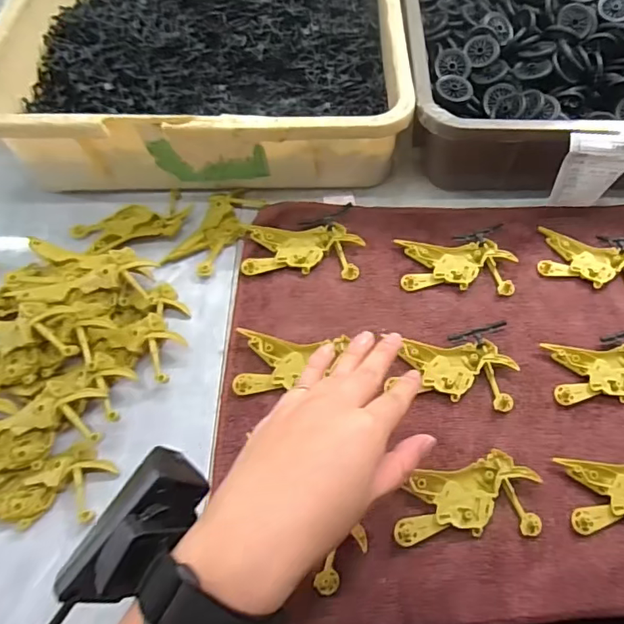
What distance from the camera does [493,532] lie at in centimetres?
33.4

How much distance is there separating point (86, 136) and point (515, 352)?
1.252 feet

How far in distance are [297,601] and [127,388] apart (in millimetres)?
198

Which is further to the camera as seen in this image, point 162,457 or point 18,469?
point 18,469

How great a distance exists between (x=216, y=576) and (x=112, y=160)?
13.99 inches

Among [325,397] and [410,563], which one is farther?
[410,563]

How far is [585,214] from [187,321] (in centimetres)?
37.6

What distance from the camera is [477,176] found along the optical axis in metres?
0.464

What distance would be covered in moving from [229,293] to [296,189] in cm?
12.5

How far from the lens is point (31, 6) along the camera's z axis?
0.511m

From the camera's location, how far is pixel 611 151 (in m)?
0.382

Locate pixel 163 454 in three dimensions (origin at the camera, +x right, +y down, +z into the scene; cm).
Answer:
(-7.2, 7.2, 28.9)

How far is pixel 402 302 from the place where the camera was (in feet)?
1.386

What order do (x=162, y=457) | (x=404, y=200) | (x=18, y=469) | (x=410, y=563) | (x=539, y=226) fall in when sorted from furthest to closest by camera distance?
1. (x=404, y=200)
2. (x=539, y=226)
3. (x=18, y=469)
4. (x=410, y=563)
5. (x=162, y=457)

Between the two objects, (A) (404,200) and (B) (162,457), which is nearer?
(B) (162,457)

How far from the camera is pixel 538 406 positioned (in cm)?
37.2

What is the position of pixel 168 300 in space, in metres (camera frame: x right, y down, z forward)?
(-0.111, -0.012, 0.446)

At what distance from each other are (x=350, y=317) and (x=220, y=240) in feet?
0.449

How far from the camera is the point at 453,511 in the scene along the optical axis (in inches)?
13.37

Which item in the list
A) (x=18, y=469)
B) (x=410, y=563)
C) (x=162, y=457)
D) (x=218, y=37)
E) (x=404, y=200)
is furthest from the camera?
(x=218, y=37)

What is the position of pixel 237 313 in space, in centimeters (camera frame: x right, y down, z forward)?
(-5.7, -0.1, 43.9)

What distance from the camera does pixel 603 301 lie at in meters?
0.401

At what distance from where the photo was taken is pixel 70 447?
39.7cm
